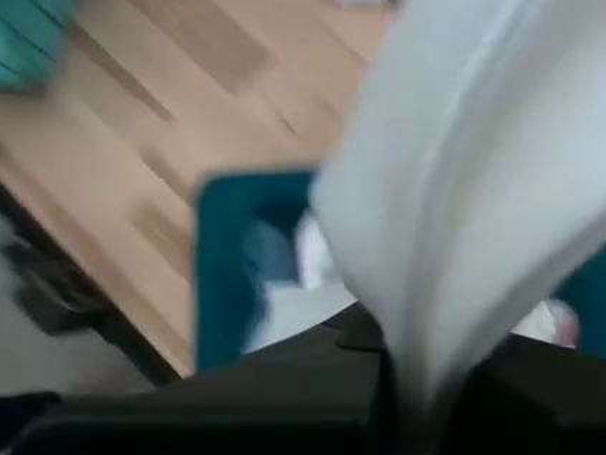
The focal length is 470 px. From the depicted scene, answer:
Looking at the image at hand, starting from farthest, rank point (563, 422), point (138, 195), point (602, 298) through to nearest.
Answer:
point (138, 195) → point (602, 298) → point (563, 422)

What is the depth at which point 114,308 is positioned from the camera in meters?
0.386

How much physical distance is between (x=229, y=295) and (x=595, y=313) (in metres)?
0.234

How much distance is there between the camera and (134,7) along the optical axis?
1.365ft

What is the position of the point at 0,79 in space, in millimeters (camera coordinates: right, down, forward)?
(-228, -112, 377)

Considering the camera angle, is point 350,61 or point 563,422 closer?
point 563,422

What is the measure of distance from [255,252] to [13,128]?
26.1 centimetres

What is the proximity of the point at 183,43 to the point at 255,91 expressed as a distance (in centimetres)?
7.8

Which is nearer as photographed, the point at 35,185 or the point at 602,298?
the point at 602,298

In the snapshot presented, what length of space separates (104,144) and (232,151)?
0.114 metres

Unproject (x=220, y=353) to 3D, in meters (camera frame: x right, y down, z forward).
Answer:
(-0.054, 0.085, 0.318)

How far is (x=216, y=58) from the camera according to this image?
0.393 m

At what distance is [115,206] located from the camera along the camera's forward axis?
15.77 inches

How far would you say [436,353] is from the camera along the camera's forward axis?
0.236 feet

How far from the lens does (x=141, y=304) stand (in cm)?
38.6

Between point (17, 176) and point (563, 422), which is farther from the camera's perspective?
point (17, 176)

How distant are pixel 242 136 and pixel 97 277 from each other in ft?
0.547

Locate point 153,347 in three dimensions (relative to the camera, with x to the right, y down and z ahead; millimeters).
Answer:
(-118, 96, 381)

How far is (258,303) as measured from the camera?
13.15 inches

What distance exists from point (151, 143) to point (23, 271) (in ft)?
0.443

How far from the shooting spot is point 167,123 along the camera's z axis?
0.397m

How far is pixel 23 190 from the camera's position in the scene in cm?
42.3

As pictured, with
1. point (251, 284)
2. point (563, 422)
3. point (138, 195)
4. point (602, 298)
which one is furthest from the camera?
point (138, 195)
